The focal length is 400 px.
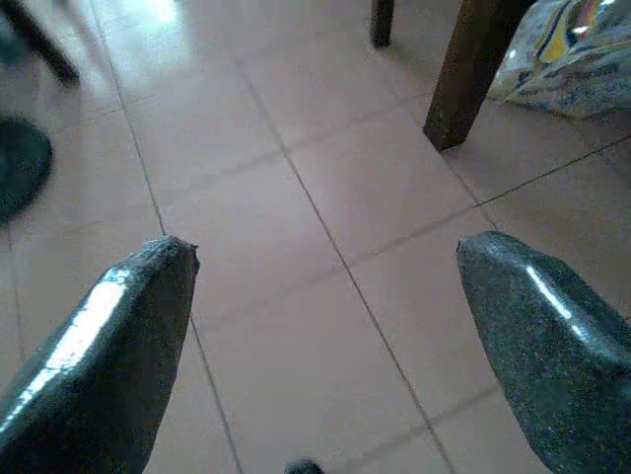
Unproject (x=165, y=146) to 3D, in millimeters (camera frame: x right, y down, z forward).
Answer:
(-327, -184, 867)

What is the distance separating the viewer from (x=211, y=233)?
78.5cm

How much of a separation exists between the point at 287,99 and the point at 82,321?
89.7 centimetres

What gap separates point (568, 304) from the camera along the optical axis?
63mm

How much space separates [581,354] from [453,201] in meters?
0.78

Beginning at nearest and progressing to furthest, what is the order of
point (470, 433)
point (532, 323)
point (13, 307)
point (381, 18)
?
1. point (532, 323)
2. point (470, 433)
3. point (13, 307)
4. point (381, 18)

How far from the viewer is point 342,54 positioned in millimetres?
948

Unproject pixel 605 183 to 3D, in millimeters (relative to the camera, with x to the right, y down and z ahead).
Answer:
(597, -98, 813)

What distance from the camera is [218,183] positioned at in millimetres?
829

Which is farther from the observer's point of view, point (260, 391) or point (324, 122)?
point (324, 122)

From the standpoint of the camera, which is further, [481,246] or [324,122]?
[324,122]

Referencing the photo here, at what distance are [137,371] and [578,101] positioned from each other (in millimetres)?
986

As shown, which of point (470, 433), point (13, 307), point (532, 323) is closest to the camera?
point (532, 323)

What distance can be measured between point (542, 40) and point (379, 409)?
2.571ft

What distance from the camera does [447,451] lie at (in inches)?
24.06

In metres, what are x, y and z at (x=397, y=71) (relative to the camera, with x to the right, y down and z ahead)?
(0.192, -0.369, 0.921)

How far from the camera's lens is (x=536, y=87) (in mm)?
817

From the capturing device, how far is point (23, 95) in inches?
36.85

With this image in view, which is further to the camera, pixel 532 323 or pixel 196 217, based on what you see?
pixel 196 217

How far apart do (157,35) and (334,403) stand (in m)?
0.95

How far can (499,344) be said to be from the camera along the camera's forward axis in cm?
8.2

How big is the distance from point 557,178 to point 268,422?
0.73m

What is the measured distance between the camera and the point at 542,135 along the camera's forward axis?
848 mm
